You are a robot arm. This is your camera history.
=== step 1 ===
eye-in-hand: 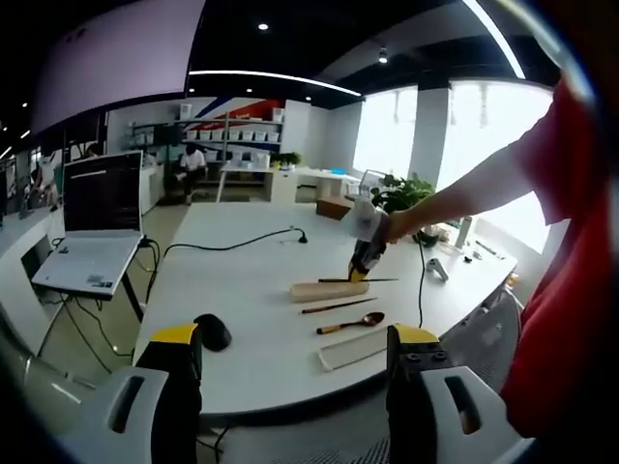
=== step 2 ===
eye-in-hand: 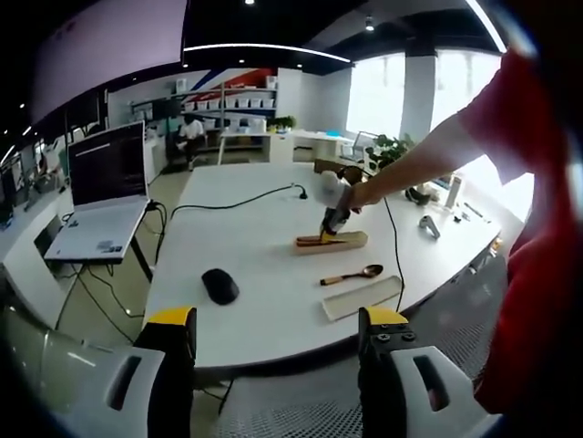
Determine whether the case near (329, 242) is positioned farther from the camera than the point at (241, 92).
no
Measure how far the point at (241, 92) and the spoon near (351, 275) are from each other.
5.61 metres or so.
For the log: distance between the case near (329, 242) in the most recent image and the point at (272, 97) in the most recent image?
roughly 5.44 metres
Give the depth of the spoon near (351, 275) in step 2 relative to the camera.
Approximately 0.46 metres.
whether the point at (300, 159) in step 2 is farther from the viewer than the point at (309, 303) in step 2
yes
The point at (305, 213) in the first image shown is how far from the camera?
About 1.24 metres from the camera.
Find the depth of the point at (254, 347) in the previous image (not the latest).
I'd estimate 0.37 metres.
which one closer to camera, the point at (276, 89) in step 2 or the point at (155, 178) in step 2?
the point at (155, 178) in step 2
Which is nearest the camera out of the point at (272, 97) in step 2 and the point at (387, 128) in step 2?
The point at (387, 128) in step 2 is closest.
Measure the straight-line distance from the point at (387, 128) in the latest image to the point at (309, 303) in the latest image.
3.72 metres or so.
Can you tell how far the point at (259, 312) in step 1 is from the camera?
Depth: 0.47 metres.
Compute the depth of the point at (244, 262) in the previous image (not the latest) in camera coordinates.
The camera is 0.66 metres from the point at (244, 262) in the previous image (not the latest).
